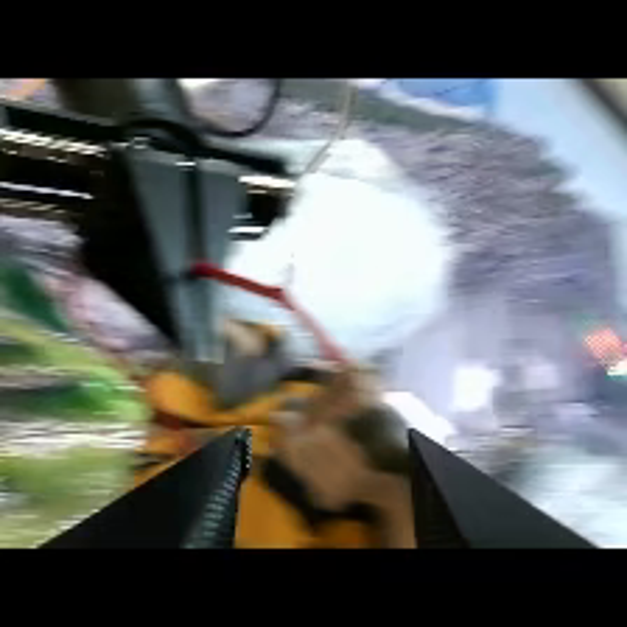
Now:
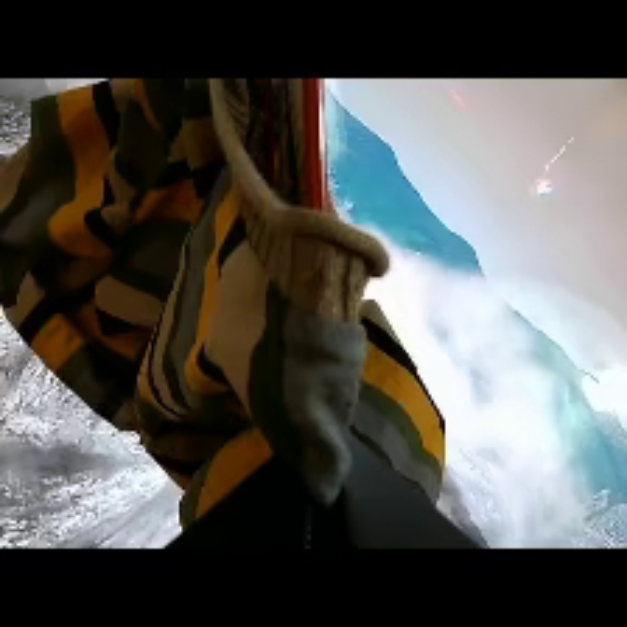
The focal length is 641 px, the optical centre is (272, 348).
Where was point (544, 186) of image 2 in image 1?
out of view
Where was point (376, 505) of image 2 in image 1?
on the gripper
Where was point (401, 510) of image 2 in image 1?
on the gripper
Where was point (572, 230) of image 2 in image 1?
out of view
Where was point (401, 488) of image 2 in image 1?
on the gripper
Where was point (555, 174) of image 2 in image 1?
out of view
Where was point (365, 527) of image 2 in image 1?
on the gripper
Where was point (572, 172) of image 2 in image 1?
out of view
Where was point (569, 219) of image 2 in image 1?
out of view
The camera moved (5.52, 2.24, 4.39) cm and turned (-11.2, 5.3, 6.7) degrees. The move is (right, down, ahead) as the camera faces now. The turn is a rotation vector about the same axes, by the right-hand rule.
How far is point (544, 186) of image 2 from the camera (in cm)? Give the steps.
Match in image 1: out of view, so can't triangulate
Estimated depth ≈ 54.6 cm
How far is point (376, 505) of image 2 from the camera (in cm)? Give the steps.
Match in image 1: it moves with the camera, so can't triangulate
Estimated depth ≈ 11.9 cm
